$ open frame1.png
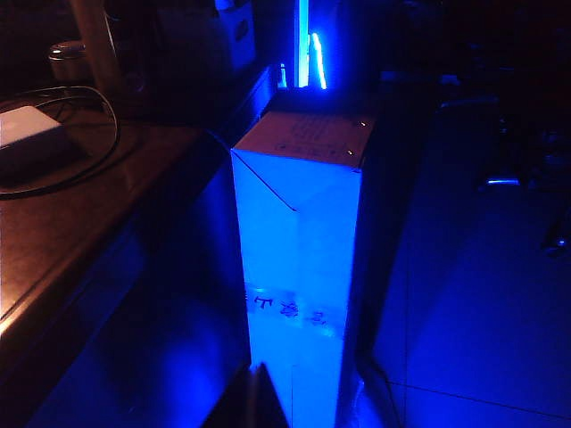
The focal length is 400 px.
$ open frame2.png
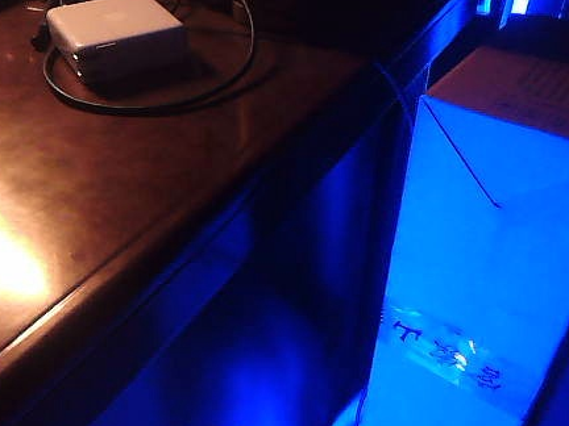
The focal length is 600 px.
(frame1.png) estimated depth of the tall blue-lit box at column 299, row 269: 40.4 cm.
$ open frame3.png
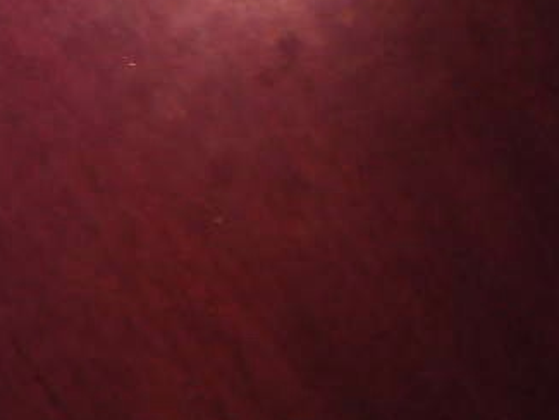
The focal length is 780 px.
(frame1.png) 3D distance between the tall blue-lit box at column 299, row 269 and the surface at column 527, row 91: 225.8 cm.
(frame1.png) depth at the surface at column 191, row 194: 42.0 cm.
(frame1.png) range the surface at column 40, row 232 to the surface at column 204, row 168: 17.7 cm.
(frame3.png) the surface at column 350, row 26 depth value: 25.2 cm.
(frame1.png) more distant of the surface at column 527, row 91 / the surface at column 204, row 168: The surface at column 527, row 91.
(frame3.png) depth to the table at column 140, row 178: 23.4 cm.
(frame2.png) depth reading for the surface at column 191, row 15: 51.9 cm.
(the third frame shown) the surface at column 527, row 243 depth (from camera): 24.0 cm.
